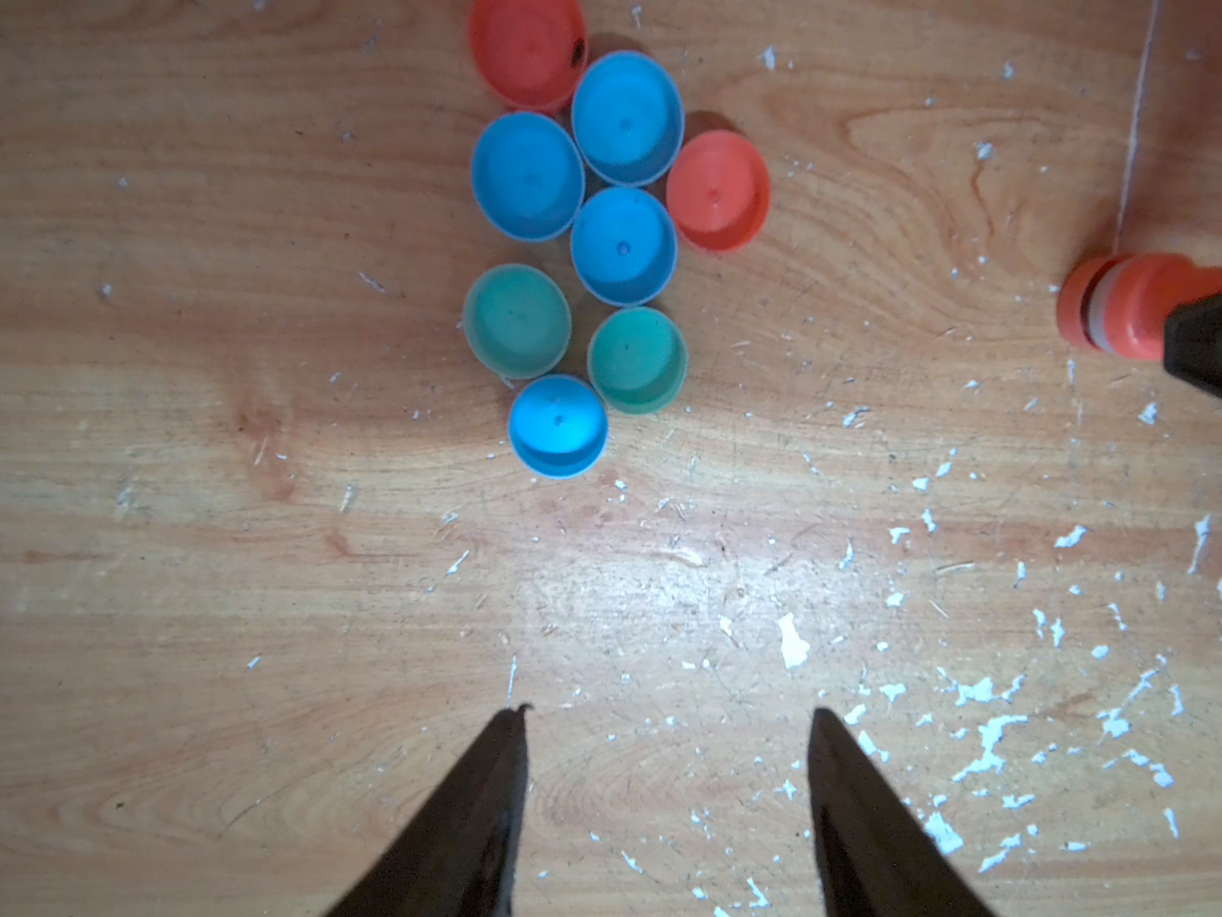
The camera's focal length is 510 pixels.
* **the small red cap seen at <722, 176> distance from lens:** 131 mm
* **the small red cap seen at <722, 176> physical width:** 27 mm
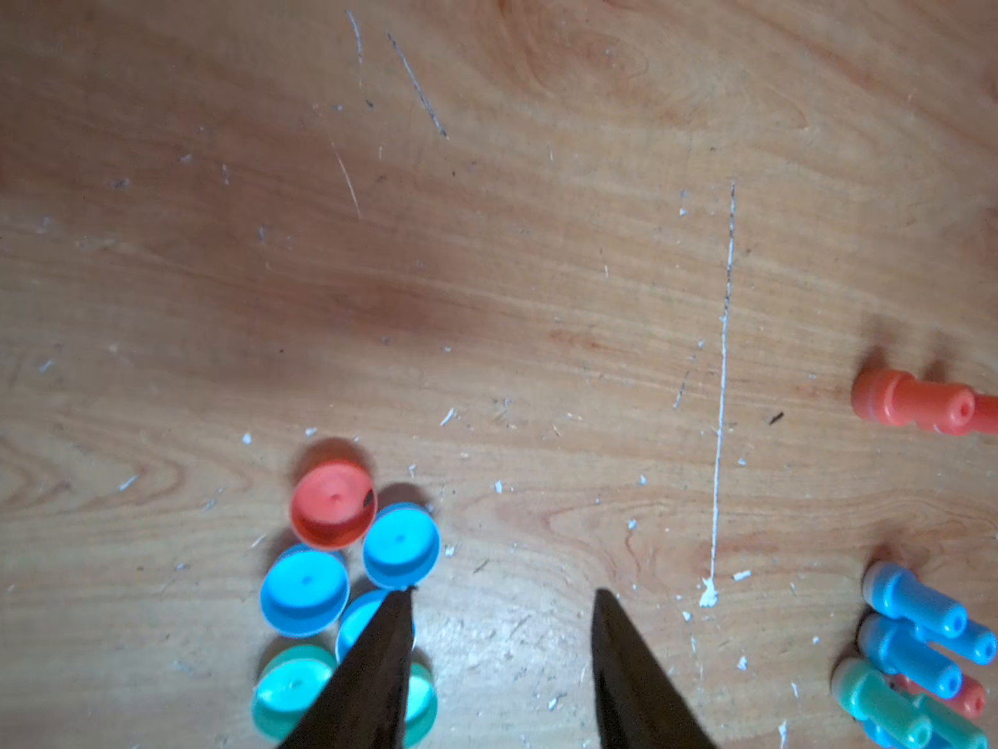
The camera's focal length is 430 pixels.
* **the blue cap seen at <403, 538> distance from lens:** 149 mm
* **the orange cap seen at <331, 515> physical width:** 27 mm
